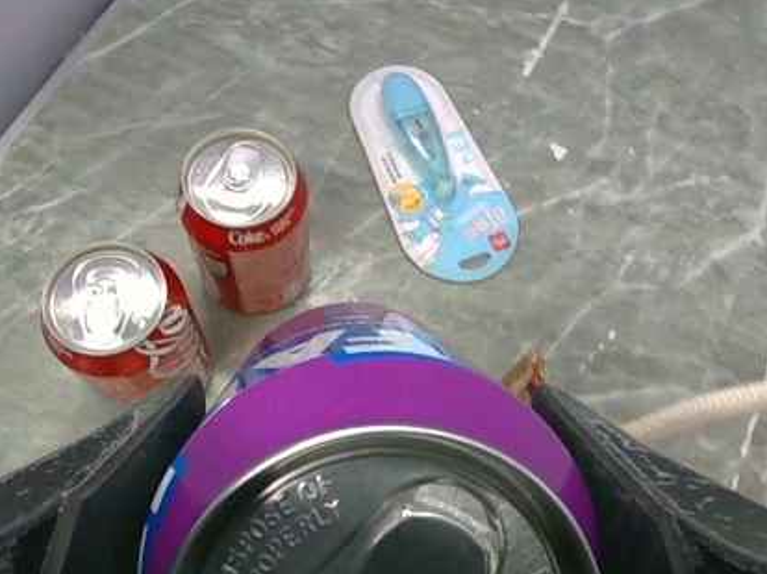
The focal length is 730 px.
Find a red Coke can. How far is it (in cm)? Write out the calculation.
Pixel: (241, 187)
Edge pixels: (182, 222), (306, 222)
Apparent size = 306 − 182 = 124 px
Actual size ≈ 5.9 cm
Depth = focal length × actual size / apparent size = 730 × 5.9 / 124 = 34.7 cm
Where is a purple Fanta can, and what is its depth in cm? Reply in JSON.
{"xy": [369, 569], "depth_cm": 8.7}
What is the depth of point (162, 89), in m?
0.492
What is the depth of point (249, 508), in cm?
8.7
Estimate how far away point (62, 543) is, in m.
0.081
